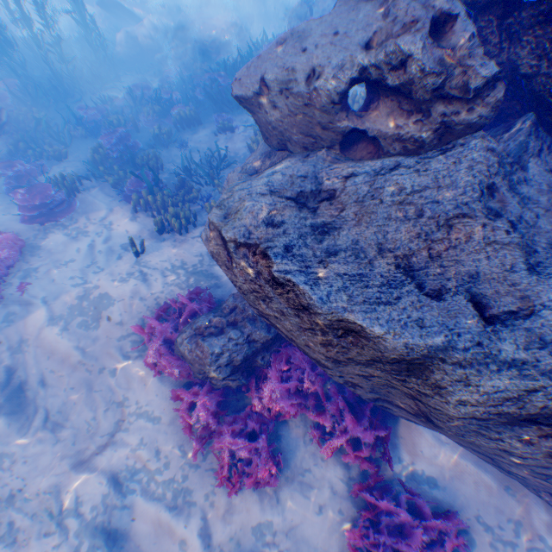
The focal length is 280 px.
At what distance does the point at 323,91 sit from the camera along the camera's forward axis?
13.1ft

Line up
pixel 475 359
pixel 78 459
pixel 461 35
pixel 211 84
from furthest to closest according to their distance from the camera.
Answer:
pixel 211 84 → pixel 78 459 → pixel 461 35 → pixel 475 359

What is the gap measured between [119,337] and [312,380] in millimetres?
4632

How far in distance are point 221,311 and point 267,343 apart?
116cm

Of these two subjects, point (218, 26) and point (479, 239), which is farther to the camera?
point (218, 26)

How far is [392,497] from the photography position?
15.6ft

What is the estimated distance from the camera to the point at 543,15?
2947mm

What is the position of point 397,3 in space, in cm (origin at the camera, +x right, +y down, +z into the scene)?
(155, -348, 353)

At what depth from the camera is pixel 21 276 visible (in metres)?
7.44

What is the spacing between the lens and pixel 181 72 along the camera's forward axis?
1527cm

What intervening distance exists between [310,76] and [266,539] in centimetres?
744

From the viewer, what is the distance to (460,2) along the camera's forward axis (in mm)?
3275

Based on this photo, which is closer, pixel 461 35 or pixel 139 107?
pixel 461 35

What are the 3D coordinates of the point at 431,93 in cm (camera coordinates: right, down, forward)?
(194, -227, 343)

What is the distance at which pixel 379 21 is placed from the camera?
3.67 m

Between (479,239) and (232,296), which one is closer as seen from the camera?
(479,239)

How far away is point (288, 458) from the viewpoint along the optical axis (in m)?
5.16

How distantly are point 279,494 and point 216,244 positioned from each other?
4552 mm

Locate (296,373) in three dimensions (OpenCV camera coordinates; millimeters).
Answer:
(396, 1897, 5395)

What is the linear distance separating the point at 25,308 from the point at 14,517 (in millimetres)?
4311

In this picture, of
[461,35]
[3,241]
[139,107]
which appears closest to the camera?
[461,35]

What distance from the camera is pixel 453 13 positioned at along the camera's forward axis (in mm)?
3240

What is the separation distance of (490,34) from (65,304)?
9.67 meters
